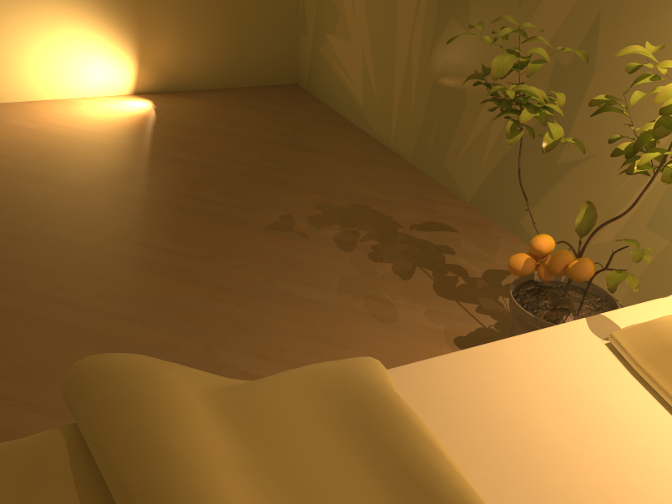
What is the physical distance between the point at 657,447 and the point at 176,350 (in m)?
1.19

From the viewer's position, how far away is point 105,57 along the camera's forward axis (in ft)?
11.7

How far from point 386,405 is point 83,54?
2.98 metres

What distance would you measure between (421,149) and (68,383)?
7.26ft

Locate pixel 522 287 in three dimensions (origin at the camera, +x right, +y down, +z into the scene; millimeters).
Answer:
(467, 89, 1850)

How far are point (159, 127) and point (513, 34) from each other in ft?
5.33

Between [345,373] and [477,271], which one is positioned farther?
[477,271]

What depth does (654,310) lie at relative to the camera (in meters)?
1.50

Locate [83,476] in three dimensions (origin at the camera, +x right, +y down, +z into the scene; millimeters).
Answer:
(-327, 291, 951)

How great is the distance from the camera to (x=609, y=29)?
2125 mm

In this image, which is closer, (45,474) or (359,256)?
(45,474)

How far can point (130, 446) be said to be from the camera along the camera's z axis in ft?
3.03

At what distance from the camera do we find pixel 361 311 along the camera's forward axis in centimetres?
213

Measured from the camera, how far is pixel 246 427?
3.48 feet

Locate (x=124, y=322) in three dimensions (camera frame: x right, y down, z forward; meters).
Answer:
(-0.57, 0.19, 1.99)

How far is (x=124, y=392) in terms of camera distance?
1.02 m

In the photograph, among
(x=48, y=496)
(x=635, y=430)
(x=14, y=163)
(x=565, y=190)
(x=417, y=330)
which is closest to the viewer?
(x=48, y=496)

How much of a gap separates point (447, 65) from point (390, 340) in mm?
1289

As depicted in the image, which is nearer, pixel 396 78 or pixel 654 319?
pixel 654 319

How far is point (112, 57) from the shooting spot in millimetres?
3585

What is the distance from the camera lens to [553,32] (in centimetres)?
232

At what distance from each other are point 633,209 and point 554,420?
1.16 m

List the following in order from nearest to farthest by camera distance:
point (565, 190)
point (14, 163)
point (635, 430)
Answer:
1. point (635, 430)
2. point (565, 190)
3. point (14, 163)
